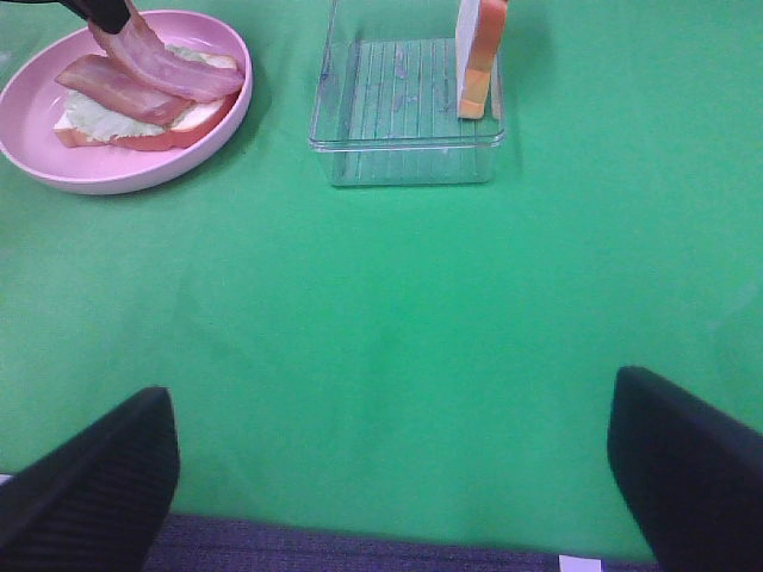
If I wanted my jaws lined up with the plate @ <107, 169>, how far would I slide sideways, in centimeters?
The sideways correction needed to align the end effector with the plate @ <107, 169> is 20.1cm to the left.

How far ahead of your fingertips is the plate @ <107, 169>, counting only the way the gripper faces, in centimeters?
To be level with the plate @ <107, 169>, the gripper must still advance 35.7cm.

